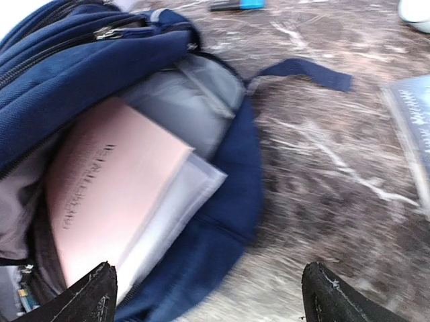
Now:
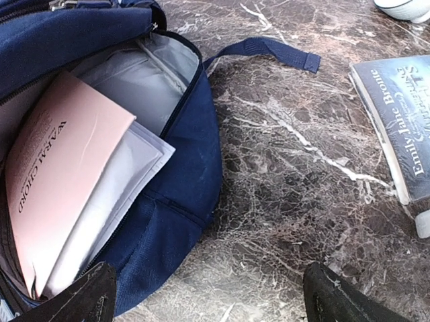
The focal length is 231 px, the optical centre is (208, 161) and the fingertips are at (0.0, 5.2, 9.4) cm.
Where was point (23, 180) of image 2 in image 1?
[67, 197]
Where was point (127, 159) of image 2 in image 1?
[180, 186]
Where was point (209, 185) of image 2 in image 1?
[252, 206]
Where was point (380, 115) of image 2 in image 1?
[411, 135]
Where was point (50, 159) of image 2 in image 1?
[99, 181]
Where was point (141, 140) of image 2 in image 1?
[193, 167]
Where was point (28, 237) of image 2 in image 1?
[74, 253]
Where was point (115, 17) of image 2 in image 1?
[158, 43]
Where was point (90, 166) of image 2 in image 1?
[144, 191]
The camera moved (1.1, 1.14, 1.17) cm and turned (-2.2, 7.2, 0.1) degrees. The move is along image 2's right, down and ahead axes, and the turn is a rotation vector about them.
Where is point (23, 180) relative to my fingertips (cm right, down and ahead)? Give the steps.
Match in image 1: (67, 197)
Lens distortion: too large to triangulate
Depth by eye ≈ 15.2 cm
Right of the camera ≈ -15.8 cm
Down from the camera ≈ 1.6 cm
Offset = (right, down, depth) - fingertips = (-15.8, 1.6, 15.2) - (0.0, 5.2, 9.4) = (-15.8, -3.6, 5.8) cm
If I closed now, would that point be between the fingertips? no
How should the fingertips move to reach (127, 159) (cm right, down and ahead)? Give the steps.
Match in image 1: (180, 186)
Lens distortion: too large to triangulate
Depth by eye ≈ 13.4 cm
Right of the camera ≈ -4.9 cm
Down from the camera ≈ -0.1 cm
Offset = (right, down, depth) - fingertips = (-4.9, -0.1, 13.4) - (0.0, 5.2, 9.4) = (-4.9, -5.3, 4.0) cm
If I closed now, would that point be between the fingertips? no
